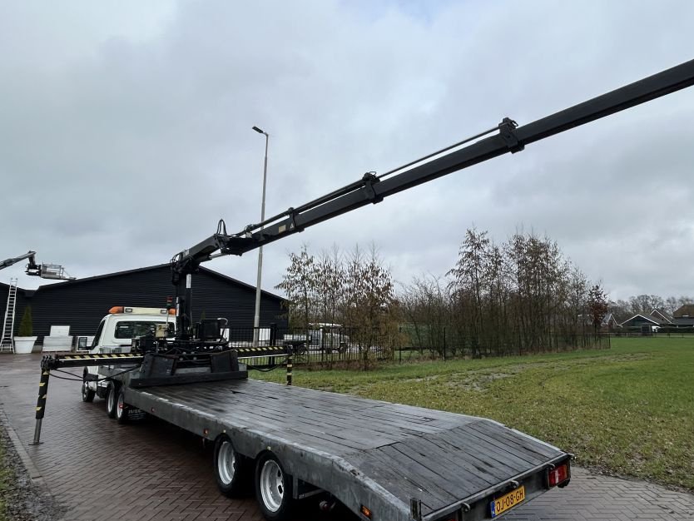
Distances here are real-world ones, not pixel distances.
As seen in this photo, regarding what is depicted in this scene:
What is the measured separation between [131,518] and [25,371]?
1729cm

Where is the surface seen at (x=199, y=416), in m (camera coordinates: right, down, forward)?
(-1.52, 1.64, 5.36)

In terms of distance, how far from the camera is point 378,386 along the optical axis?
12.1 meters

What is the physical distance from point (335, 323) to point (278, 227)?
1104 centimetres

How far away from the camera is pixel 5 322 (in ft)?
96.2

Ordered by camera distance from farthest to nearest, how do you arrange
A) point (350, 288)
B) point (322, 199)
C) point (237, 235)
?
point (350, 288)
point (237, 235)
point (322, 199)

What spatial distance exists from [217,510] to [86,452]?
10.8 feet

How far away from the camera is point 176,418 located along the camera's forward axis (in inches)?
234

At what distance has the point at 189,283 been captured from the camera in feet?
32.8

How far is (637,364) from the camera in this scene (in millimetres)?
17017

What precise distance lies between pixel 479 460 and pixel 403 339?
1476cm

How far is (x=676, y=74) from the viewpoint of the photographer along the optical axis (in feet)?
13.1

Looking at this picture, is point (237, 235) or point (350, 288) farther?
point (350, 288)

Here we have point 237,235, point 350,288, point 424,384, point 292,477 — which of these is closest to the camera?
point 292,477

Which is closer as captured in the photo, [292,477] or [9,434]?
[292,477]

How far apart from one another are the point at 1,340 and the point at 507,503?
3280 cm

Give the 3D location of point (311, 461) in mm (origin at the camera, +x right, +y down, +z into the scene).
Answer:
(-234, 1439, 3565)

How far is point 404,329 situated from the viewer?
20237 millimetres

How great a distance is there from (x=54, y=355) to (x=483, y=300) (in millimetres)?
19448

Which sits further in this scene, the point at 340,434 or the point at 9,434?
the point at 9,434

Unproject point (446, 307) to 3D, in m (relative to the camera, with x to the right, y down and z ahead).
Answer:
(4.76, 2.25, 22.73)

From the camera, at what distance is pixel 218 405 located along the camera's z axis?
19.6 feet

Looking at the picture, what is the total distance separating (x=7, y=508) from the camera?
4.90 metres
